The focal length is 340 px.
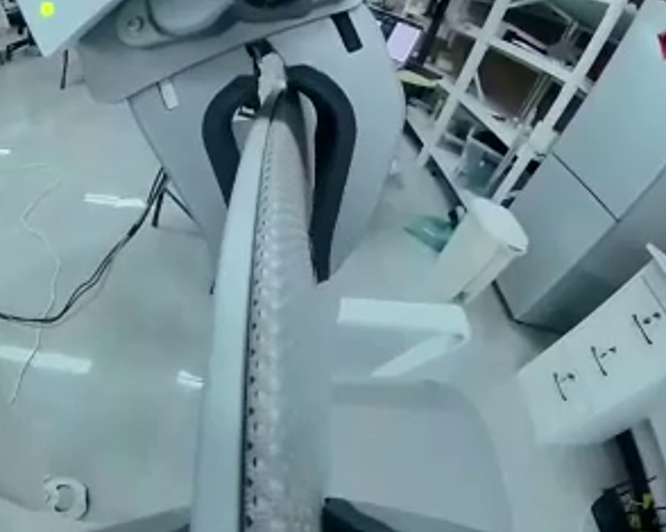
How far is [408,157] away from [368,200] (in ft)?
8.797

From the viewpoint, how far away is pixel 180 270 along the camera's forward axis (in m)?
1.142

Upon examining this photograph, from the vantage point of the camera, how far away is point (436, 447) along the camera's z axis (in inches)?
38.34

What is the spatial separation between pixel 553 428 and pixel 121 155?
2.294m

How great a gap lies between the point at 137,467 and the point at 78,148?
1.655m

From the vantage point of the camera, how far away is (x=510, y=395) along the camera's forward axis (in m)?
1.267

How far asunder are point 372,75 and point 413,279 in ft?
4.872

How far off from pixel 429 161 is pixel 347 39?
9.145 feet

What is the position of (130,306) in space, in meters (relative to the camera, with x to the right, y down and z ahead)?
(-0.649, 0.113, 0.972)

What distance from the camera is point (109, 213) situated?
1.233m

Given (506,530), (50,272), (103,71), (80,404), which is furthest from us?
(50,272)

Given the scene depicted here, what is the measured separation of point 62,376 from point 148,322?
308mm

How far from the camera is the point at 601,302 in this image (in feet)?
4.895

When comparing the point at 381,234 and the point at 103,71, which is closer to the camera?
the point at 103,71

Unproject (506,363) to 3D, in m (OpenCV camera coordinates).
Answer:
(0.765, 0.398, 1.384)

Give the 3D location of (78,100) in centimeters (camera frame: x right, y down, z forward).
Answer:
(-166.3, -120.6, 189.5)

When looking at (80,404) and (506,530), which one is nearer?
(80,404)

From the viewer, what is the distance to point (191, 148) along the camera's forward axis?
4.78 inches

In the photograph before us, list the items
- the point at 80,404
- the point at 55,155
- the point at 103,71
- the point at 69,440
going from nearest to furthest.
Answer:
the point at 103,71 < the point at 69,440 < the point at 80,404 < the point at 55,155

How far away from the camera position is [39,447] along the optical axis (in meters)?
0.590

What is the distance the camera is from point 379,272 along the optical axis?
4.923 feet

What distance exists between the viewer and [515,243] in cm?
130.9

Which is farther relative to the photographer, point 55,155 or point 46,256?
point 55,155
